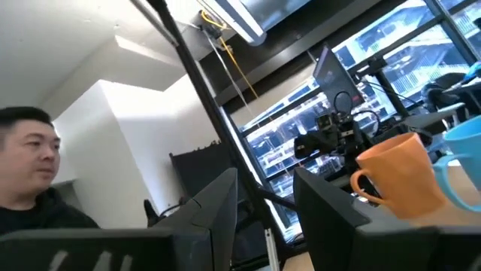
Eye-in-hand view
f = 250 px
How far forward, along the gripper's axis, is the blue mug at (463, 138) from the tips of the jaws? Approximately 12.3 cm.
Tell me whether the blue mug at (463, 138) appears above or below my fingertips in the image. The blue mug at (463, 138) appears above the fingertips in the image.
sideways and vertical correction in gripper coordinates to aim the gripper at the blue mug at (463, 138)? Go 20.0 cm right and 2.8 cm down.
